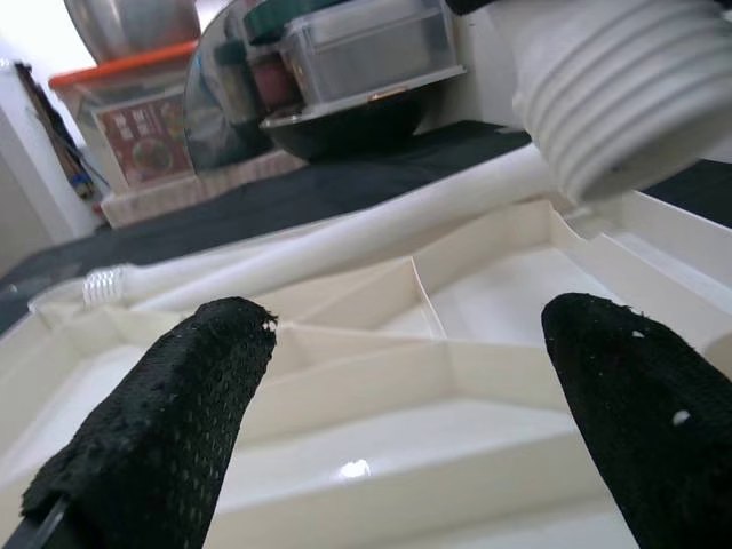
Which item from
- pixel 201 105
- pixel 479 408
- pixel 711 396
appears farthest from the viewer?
pixel 201 105

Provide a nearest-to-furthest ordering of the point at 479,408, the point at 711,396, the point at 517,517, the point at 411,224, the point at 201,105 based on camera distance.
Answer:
1. the point at 711,396
2. the point at 517,517
3. the point at 479,408
4. the point at 411,224
5. the point at 201,105

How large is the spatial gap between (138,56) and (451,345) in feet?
3.356

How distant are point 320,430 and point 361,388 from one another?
1.06 inches

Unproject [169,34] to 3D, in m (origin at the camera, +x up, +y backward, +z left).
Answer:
(0.514, -0.994, 0.430)

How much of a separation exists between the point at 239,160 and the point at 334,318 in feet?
2.856

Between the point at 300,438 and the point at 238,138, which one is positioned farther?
the point at 238,138

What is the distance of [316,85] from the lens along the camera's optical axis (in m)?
0.745

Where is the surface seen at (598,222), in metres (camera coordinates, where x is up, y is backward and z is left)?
(0.036, -0.330, -0.163)

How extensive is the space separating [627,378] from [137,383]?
74 millimetres

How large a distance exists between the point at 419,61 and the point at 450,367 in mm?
654

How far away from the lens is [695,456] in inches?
2.39

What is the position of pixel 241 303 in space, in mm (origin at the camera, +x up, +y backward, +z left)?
(-6, -95, 26)

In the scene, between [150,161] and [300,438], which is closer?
[300,438]

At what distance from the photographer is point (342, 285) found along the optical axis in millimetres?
305

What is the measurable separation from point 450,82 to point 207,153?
1.805 feet

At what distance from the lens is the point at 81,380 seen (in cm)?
30.3

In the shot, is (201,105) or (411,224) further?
(201,105)

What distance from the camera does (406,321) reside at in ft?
0.896

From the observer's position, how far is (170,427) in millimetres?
62

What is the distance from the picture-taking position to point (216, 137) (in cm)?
102.8

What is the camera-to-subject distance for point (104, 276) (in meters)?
0.383

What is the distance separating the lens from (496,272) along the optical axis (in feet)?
1.012
